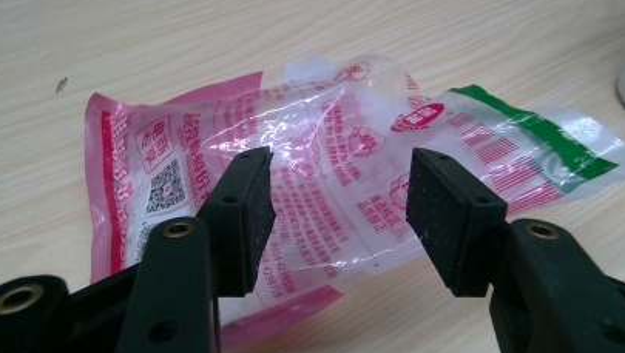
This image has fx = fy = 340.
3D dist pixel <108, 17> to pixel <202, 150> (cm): 21.6
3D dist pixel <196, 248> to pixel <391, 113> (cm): 12.7
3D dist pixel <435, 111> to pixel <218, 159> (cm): 10.8
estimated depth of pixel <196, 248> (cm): 6.7
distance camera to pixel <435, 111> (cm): 16.8
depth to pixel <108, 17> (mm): 279
